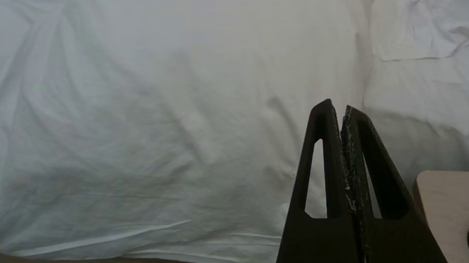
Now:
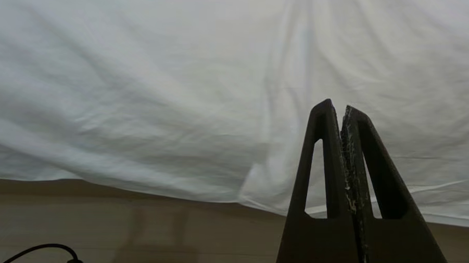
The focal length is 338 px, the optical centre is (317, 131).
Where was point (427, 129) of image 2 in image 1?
[127, 169]
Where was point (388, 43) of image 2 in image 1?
[80, 87]
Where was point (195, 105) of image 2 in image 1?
out of view
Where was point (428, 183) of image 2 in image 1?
[158, 222]
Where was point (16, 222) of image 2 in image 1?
out of view
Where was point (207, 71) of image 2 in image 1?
out of view
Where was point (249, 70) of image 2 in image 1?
out of view
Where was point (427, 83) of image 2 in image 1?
[117, 125]
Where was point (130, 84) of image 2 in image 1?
out of view
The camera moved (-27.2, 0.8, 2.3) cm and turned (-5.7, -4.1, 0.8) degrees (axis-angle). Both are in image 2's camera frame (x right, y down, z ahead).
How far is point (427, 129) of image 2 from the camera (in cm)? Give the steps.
Same point in image 1: (127, 169)
Lens distortion: small
Without the rotation = (127, 169) rotated by (5.7, 4.1, -0.8) degrees = (159, 137)
Shift in x = 159 - 427 = -268 px
Pixels from centre = 159 - 317 = -158 px
Depth = (focal length * move right - pixels from centre * move ahead) / shift = (338 * (-27.2) - (-158) * 2.3) / (-268) = (-9193.6 - (-363.4)) / (-268) = -8830.2 / (-268) = 32.9 cm
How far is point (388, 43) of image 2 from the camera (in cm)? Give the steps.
Same point in image 1: (80, 87)
Lens distortion: small
Without the rotation = (80, 87) rotated by (5.7, 4.1, -0.8) degrees = (110, 58)
Shift in x = 110 - 388 = -278 px
Pixels from centre = 110 - 317 = -207 px
Depth = (focal length * move right - pixels from centre * move ahead) / shift = (338 * (-27.2) - (-207) * 2.3) / (-278) = (-9193.6 - (-476.1)) / (-278) = -8717.5 / (-278) = 31.4 cm
